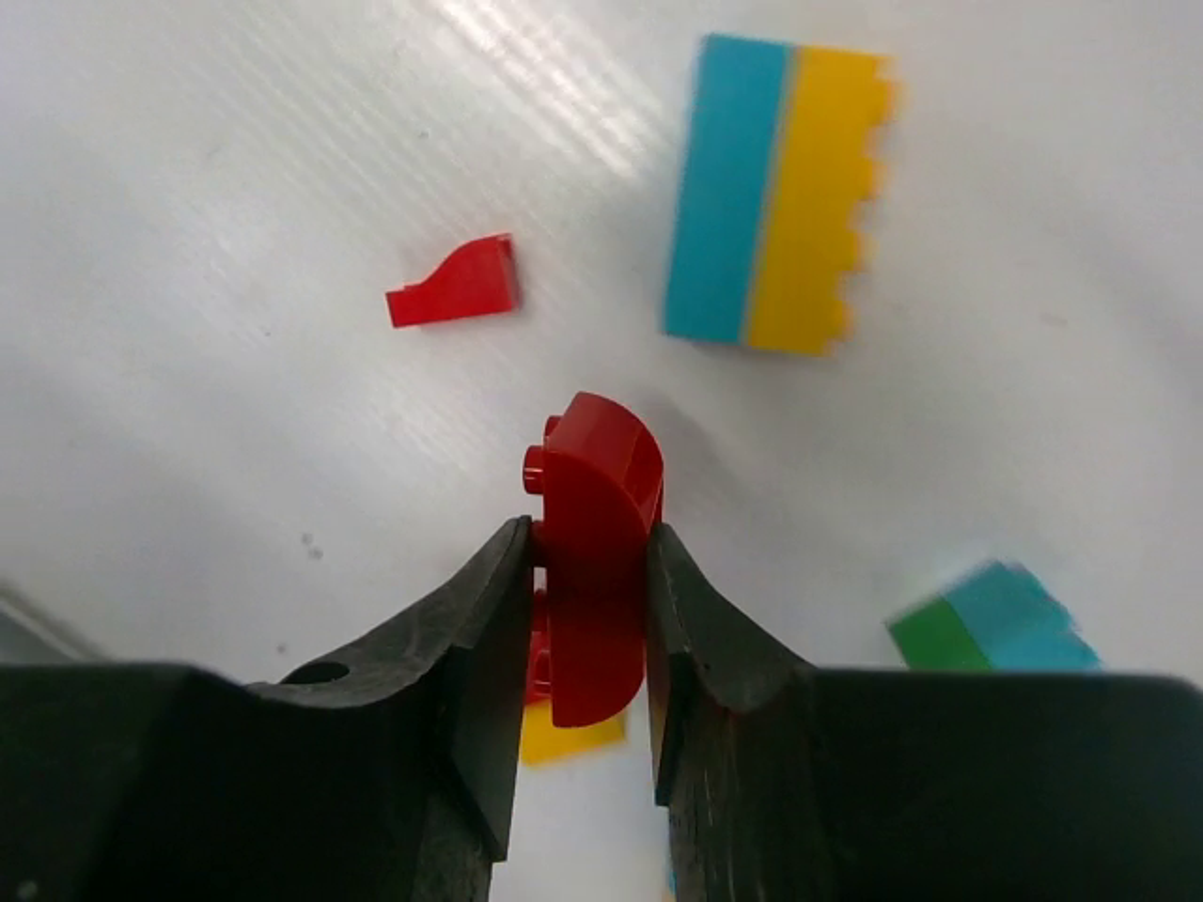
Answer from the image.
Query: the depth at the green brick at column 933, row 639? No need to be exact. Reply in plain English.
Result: The z-distance from the camera to the green brick at column 933, row 639 is 21 centimeters.
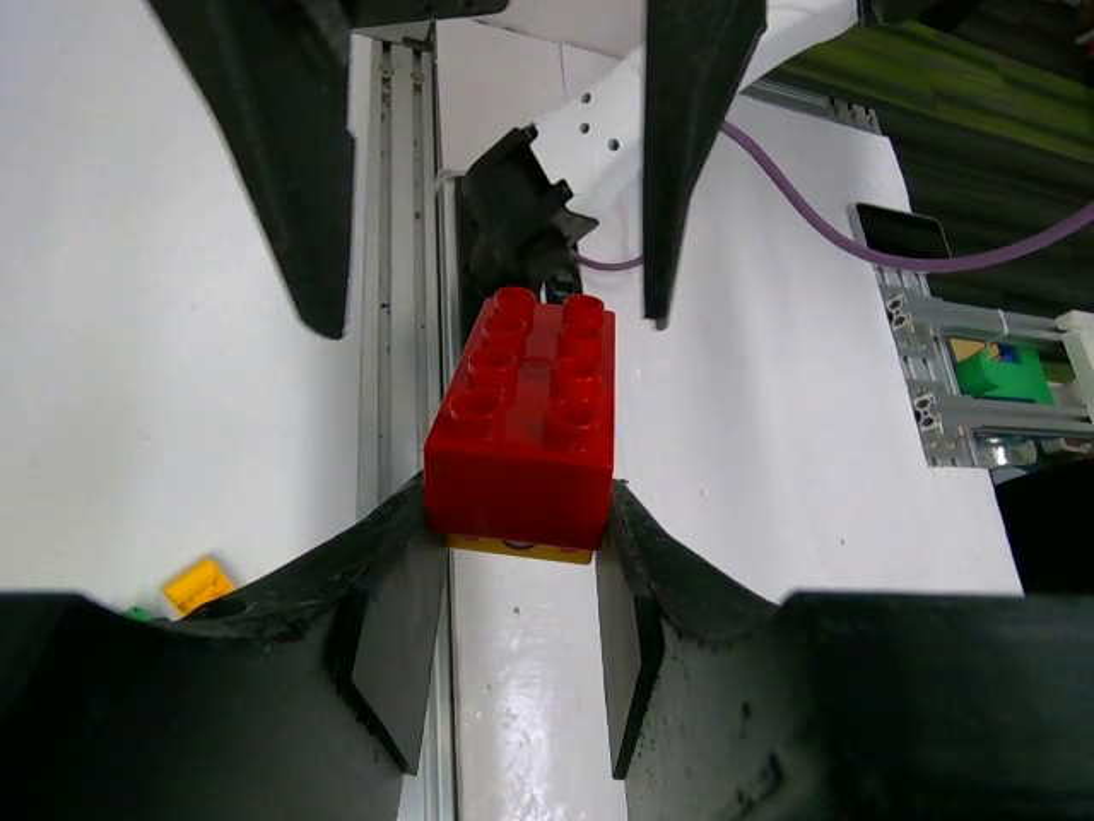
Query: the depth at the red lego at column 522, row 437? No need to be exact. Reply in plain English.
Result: The z-distance from the camera to the red lego at column 522, row 437 is 12 centimeters.
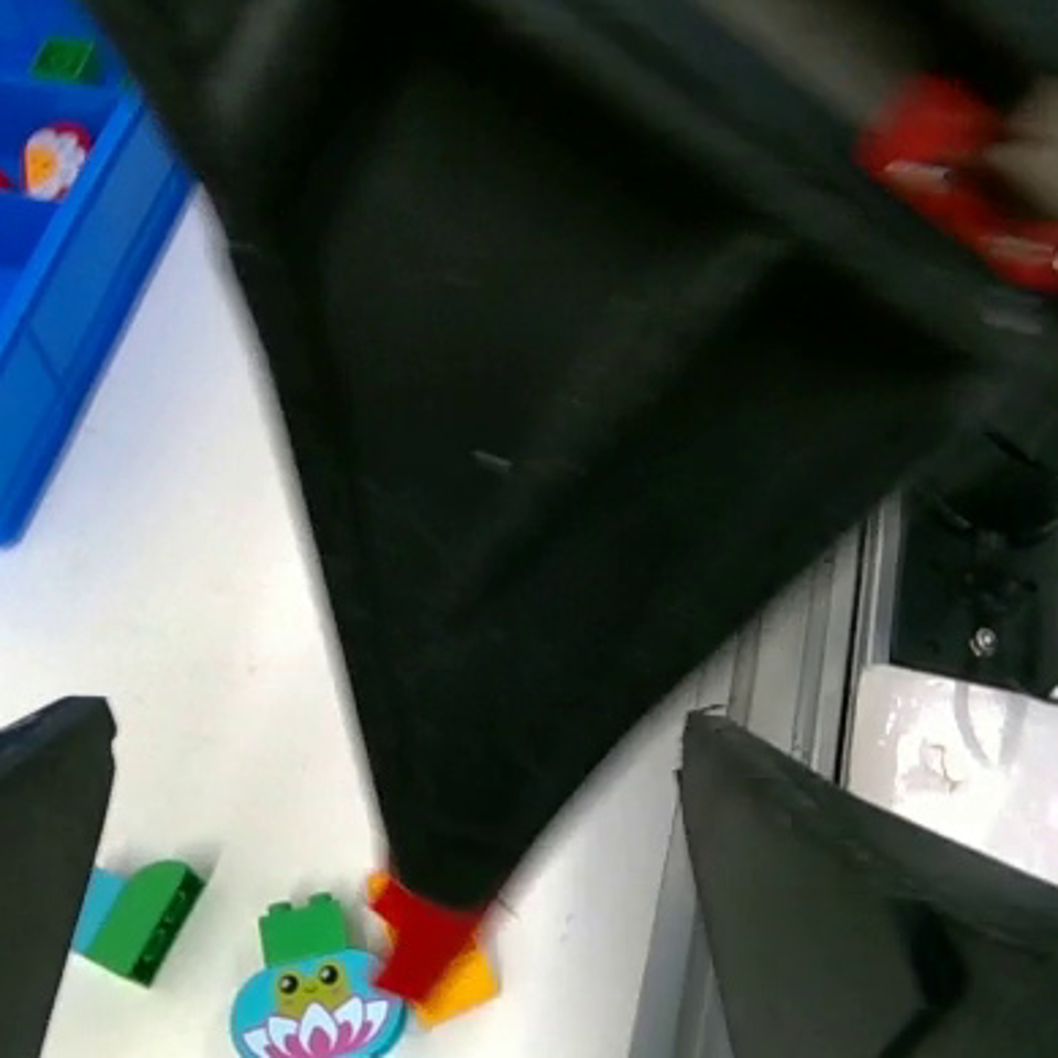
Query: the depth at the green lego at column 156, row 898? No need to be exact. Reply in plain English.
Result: The z-distance from the camera to the green lego at column 156, row 898 is 41 centimeters.
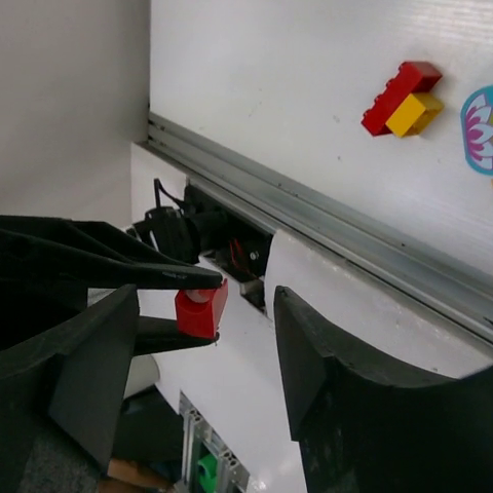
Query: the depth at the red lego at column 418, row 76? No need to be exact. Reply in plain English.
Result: The z-distance from the camera to the red lego at column 418, row 76 is 31 centimeters.
